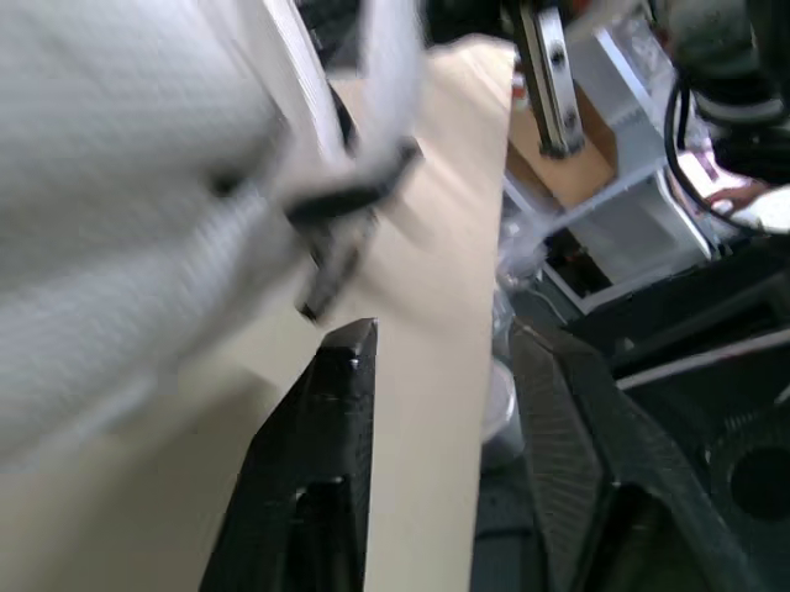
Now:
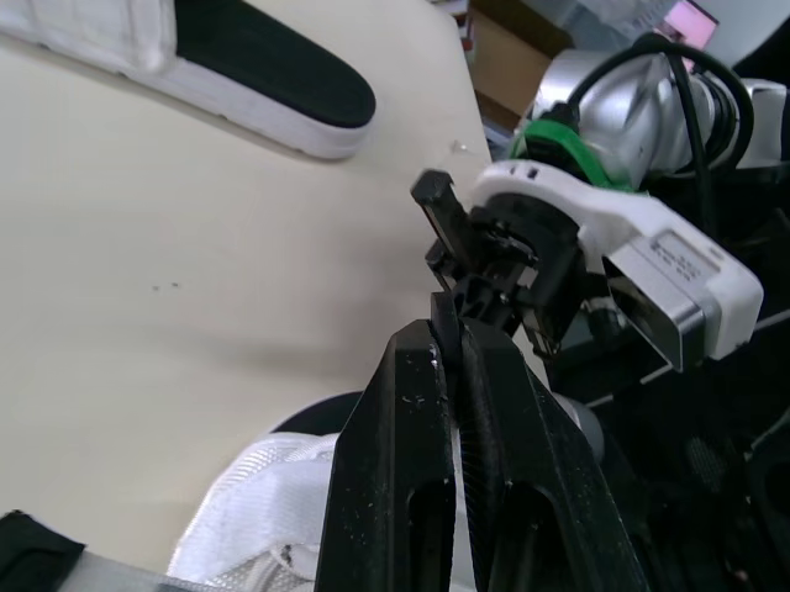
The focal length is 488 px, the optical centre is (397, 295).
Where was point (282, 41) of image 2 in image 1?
out of view
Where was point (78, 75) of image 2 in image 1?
out of view
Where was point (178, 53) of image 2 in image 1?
out of view
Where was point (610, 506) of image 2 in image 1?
on the gripper
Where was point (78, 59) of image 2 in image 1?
out of view
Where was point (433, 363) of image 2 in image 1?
on the gripper
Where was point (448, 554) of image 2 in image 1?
on the gripper
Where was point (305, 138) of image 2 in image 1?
out of view
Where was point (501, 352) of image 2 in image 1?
on the gripper
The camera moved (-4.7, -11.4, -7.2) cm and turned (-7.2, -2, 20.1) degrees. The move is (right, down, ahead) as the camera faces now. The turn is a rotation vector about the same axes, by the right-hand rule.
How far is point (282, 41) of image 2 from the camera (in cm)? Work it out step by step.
Match in image 1: out of view, so can't triangulate
Estimated depth: about 27.3 cm
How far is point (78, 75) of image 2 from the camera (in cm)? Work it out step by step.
Match in image 1: out of view, so can't triangulate
Estimated depth: about 20.8 cm
